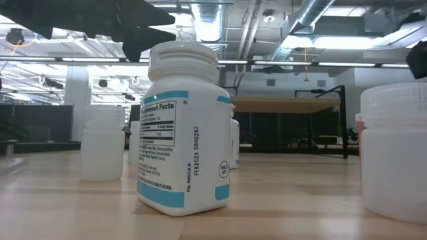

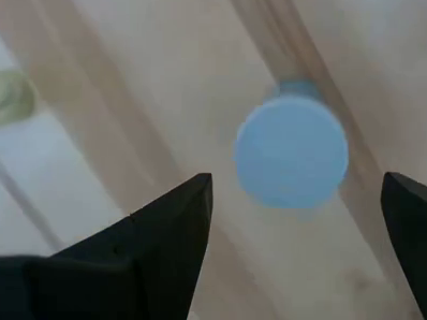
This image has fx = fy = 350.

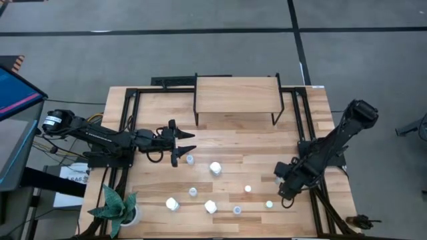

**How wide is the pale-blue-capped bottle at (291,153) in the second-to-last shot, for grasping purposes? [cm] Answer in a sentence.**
The real width of the pale-blue-capped bottle at (291,153) in the second-to-last shot is roughly 2.6 cm.

